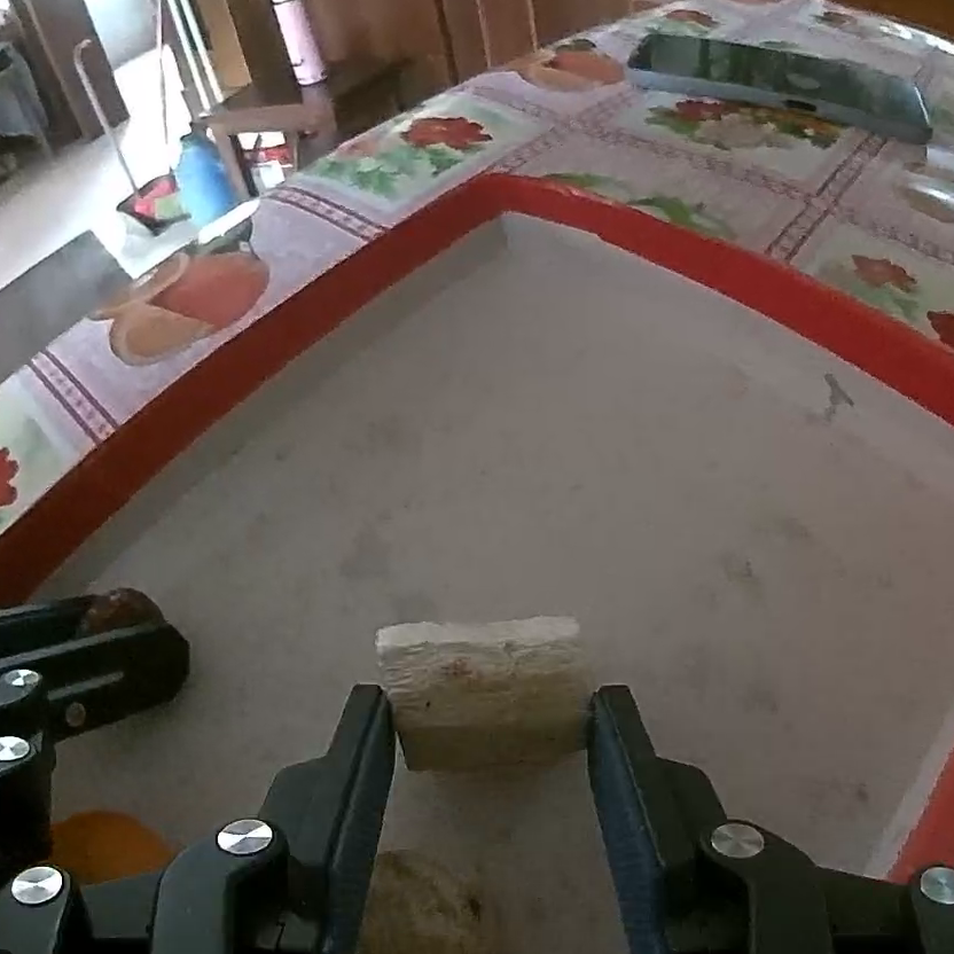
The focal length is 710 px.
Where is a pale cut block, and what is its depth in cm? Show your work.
Location: (477, 693)
Opposite edges: (389, 698), (588, 689)
Size in the image = √((588 − 389)² + (698 − 689)²) = 199 px
Physical size ≈ 3.3 cm
Depth = focal length × physical size / size in the image = 710 × 3.3 / 199 = 11.8 cm
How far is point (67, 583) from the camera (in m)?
0.171
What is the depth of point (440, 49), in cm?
116.3
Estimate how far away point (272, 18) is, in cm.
147.2
